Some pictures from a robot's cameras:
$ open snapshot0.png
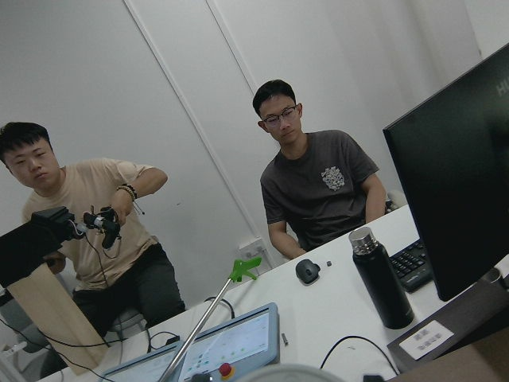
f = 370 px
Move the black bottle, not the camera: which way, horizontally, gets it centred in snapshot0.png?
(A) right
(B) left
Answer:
(B) left
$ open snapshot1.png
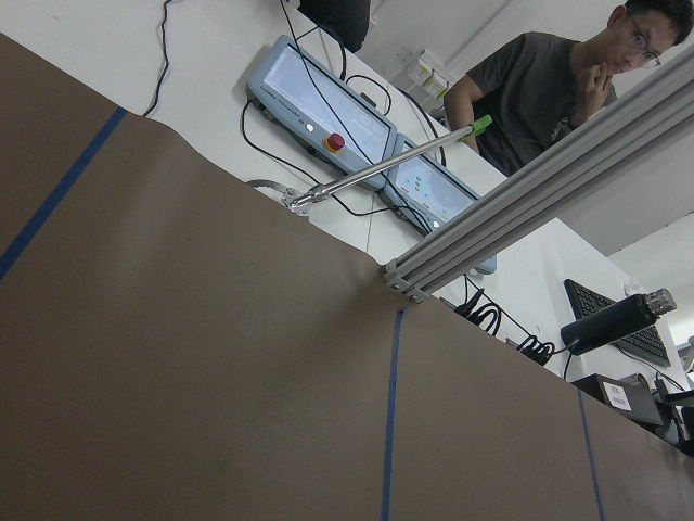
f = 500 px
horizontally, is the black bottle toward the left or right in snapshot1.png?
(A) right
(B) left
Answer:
(A) right
